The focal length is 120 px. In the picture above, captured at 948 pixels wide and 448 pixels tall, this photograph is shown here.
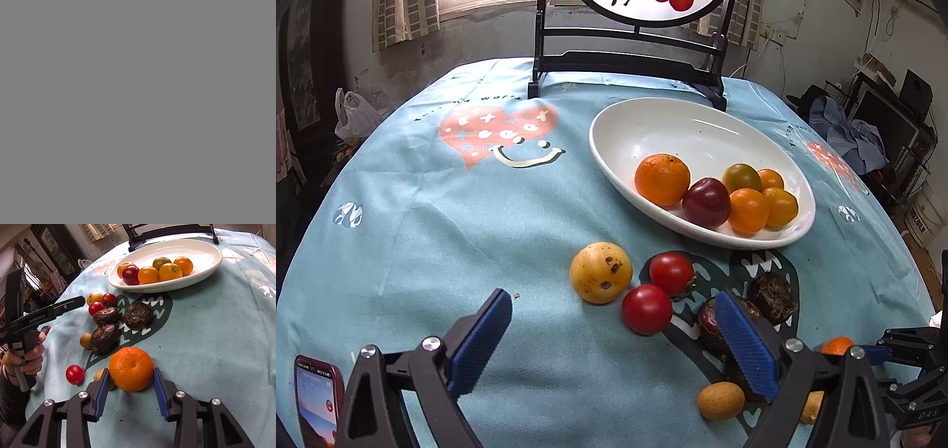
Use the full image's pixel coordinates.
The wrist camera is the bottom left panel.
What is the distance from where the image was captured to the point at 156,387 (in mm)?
99

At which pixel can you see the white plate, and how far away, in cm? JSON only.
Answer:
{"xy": [210, 252], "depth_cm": 19.2}

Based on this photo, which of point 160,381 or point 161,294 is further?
point 161,294

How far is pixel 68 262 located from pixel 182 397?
1.88 metres

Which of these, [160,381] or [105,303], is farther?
[105,303]

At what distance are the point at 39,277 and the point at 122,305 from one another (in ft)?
9.26

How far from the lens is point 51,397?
0.16m

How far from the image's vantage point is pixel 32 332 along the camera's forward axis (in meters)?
0.15

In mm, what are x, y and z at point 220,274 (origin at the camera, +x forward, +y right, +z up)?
(168, 152, 112)

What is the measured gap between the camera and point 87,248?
1221 mm

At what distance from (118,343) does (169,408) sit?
0.405ft

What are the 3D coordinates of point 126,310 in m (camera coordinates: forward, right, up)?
(0.179, -0.017, 0.038)

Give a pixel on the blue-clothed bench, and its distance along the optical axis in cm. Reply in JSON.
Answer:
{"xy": [224, 333], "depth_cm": 11.6}

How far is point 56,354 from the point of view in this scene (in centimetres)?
22.8

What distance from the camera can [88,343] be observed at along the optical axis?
0.18 m

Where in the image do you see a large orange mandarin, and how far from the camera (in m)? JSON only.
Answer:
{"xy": [131, 368], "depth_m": 0.107}

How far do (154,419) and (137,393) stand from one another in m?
0.04

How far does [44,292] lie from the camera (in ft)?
7.44

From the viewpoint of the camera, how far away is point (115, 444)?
3.62 inches
